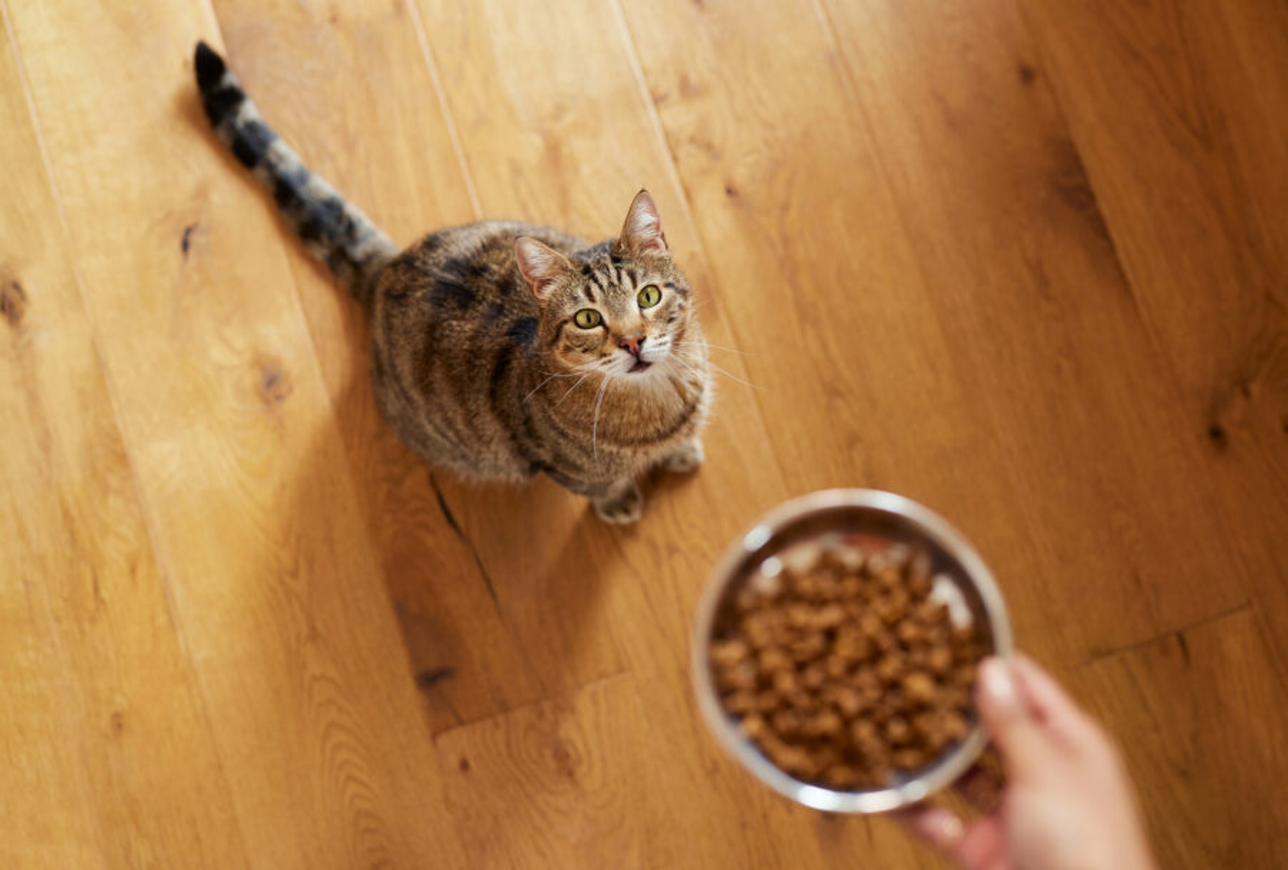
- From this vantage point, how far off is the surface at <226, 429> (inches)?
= 46.4
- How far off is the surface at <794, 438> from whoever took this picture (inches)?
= 45.8
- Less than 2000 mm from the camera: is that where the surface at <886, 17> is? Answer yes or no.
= Yes.
